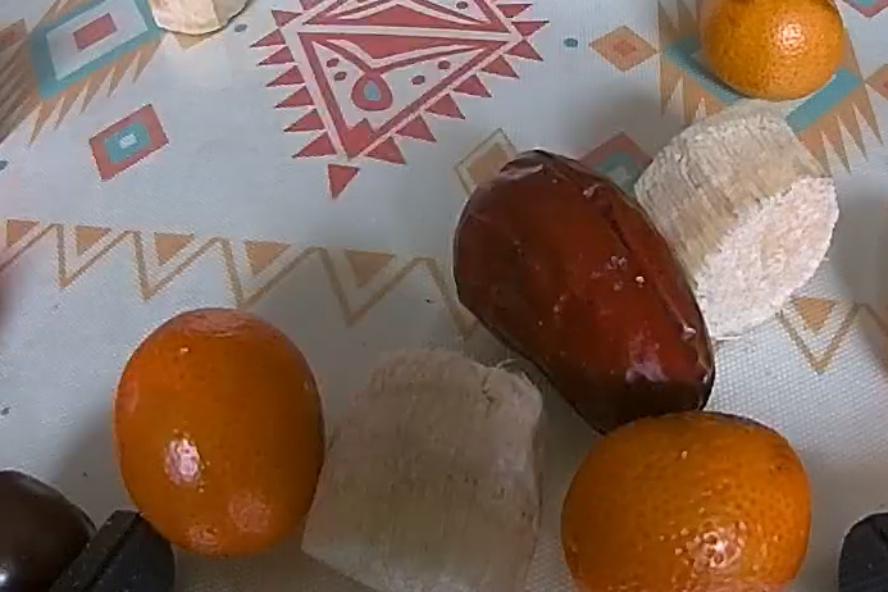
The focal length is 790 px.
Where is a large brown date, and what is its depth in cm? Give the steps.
Pixel: (564, 267)
Endpoints: (477, 187), (706, 400)
Size in pixels = √((706 - 477)² + (400 - 187)²) = 313 px
Actual size ≈ 4.5 cm
Depth = focal length × actual size / size in pixels = 790 × 4.5 / 313 = 11.4 cm
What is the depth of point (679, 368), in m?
0.11
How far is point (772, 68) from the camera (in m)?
0.15
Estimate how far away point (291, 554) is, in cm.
11.0
